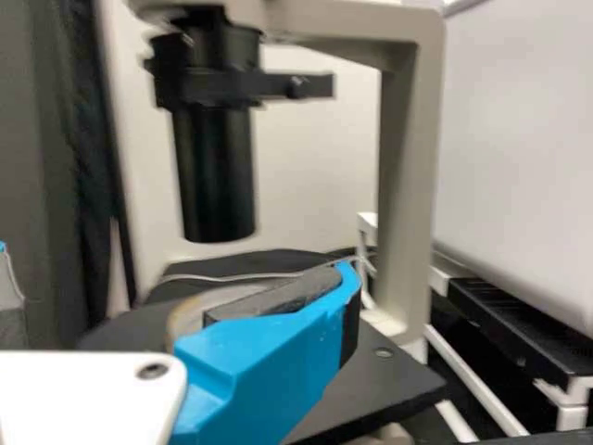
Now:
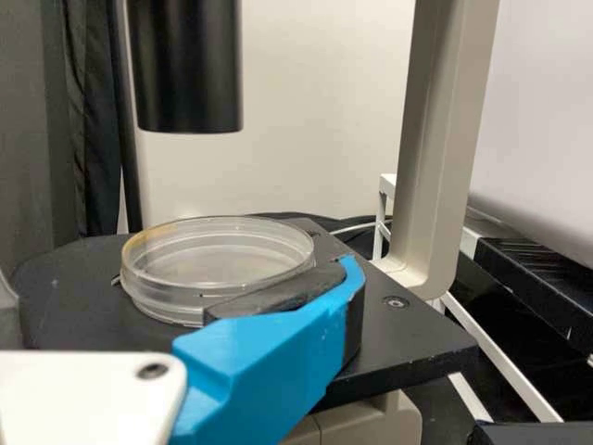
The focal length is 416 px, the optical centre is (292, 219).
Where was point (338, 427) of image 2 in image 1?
out of view
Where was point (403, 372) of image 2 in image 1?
[391, 409]
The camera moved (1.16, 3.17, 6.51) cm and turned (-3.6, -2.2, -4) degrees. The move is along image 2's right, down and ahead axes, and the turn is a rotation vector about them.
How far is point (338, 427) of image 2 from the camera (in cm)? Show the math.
In image 1: out of view, so can't triangulate
Depth by eye ≈ 21.3 cm
